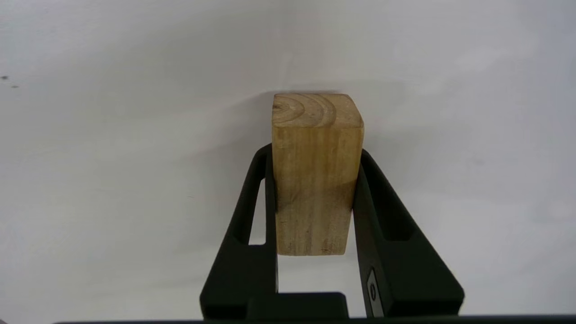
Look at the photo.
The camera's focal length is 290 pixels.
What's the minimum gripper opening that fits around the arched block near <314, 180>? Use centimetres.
3.0 centimetres

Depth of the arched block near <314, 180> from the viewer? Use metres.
0.106 metres

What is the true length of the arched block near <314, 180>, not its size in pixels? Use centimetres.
7.0 centimetres

